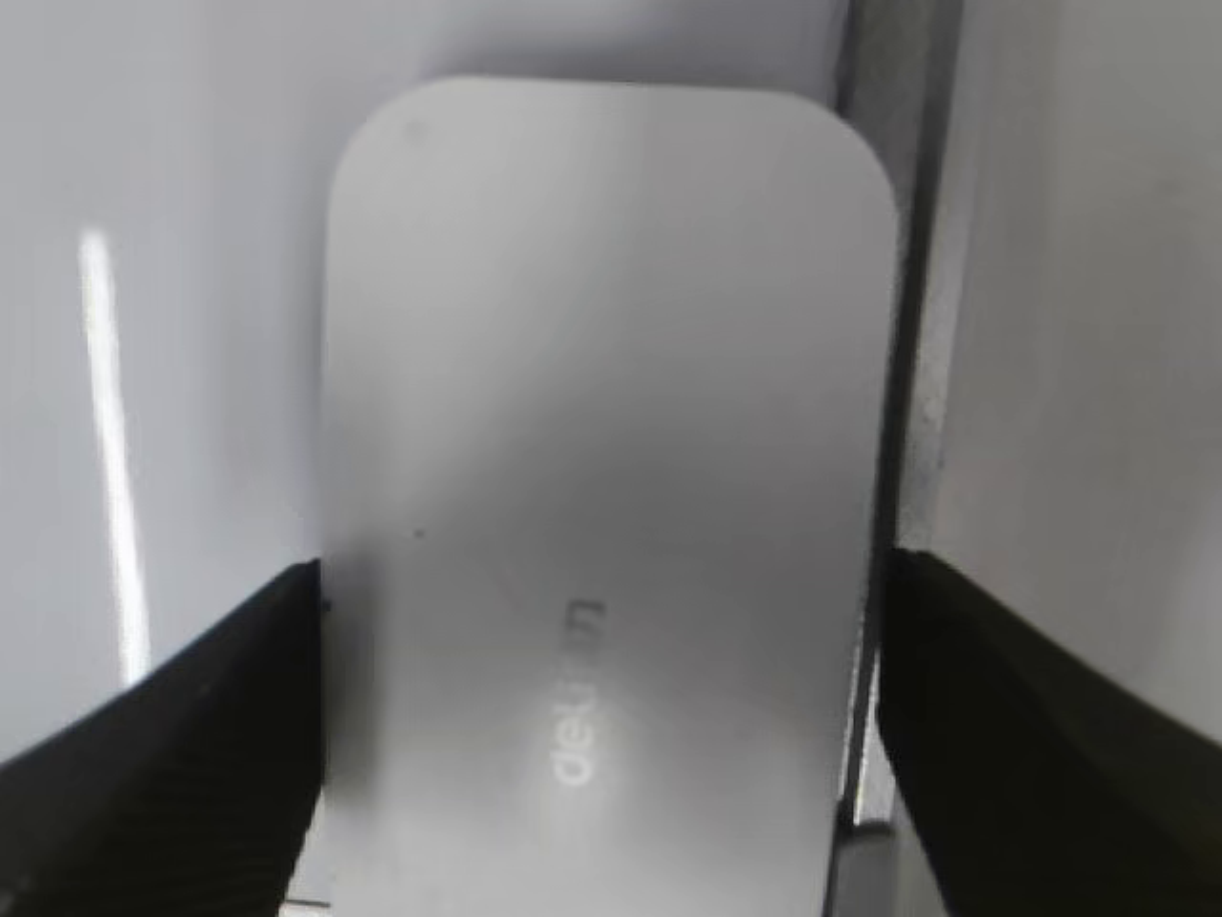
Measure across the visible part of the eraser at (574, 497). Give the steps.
Actual span ≈ 6.1 cm
Edges: (335, 497), (871, 497)
Span in the image = 871 - 335 = 536 px
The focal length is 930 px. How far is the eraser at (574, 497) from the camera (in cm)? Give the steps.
Distance = focal length × actual span / span in the image = 930 × 6.1 / 536 = 10.6 cm
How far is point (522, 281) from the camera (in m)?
0.102
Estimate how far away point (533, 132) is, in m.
0.101
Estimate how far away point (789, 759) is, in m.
0.109
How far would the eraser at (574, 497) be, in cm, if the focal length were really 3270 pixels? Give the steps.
Distance = focal length × actual span / span in the image = 3270 × 6.1 / 536 = 37.2 cm
